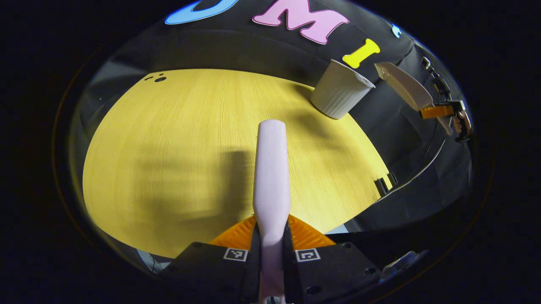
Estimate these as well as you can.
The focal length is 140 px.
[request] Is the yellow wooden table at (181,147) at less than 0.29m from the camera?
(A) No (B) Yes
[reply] (B)
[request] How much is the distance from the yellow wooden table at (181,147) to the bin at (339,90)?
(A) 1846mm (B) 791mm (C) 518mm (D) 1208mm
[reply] (C)
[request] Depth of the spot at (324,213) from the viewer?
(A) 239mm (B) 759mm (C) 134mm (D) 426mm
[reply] (A)
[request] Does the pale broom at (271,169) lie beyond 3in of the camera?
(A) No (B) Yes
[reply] (B)
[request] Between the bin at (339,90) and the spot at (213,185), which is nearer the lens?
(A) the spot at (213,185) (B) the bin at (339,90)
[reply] (A)
